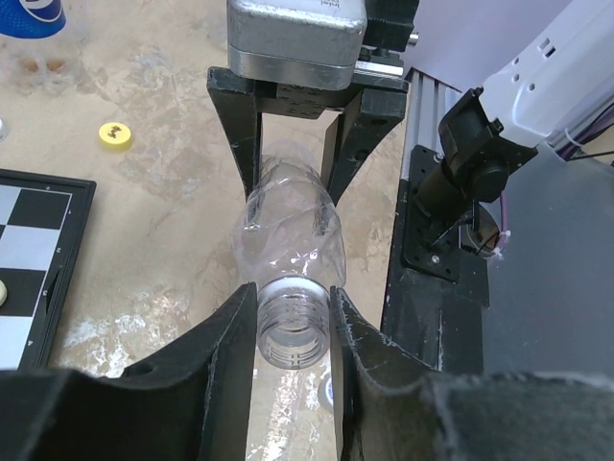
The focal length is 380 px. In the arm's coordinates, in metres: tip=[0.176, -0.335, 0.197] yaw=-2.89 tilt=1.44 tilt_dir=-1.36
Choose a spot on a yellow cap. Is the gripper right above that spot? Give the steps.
Yellow cap: at (116, 134)
Going straight down, the gripper lands at: (292, 295)
Offset right in the picture ≈ -0.142 m
Offset up in the picture ≈ 0.224 m
Picture right, in the arm's axes = (cos(yaw), sin(yaw)) = (cos(-2.89), sin(-2.89)) = (-0.969, -0.249)
Picture up, in the arm's axes = (-sin(yaw), cos(yaw)) = (0.249, -0.969)
Move = offset right * picture right + offset up * picture up = -0.142 * (-0.969, -0.249) + 0.224 * (0.249, -0.969) = (0.193, -0.182) m
New position = tip + move = (0.176, -0.335) + (0.193, -0.182) = (0.369, -0.517) m
Distance to move = sqrt(0.193^2 + (-0.182)^2) = 0.265 m
Lined up (within 0.02 m)? 0.265 >= 0.02, so no
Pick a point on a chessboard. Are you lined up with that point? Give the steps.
Chessboard: at (43, 208)
Going straight down, the gripper lands at: (292, 295)
Offset right in the picture ≈ -0.168 m
Offset up in the picture ≈ 0.121 m
Picture right, in the arm's axes = (cos(yaw), sin(yaw)) = (cos(-2.89), sin(-2.89)) = (-0.969, -0.249)
Picture up, in the arm's axes = (-sin(yaw), cos(yaw)) = (0.249, -0.969)
Move = offset right * picture right + offset up * picture up = -0.168 * (-0.969, -0.249) + 0.121 * (0.249, -0.969) = (0.193, -0.075) m
New position = tip + move = (0.176, -0.335) + (0.193, -0.075) = (0.369, -0.410) m
Distance to move = sqrt(0.193^2 + (-0.075)^2) = 0.207 m
Lined up (within 0.02 m)? 0.207 >= 0.02, so no
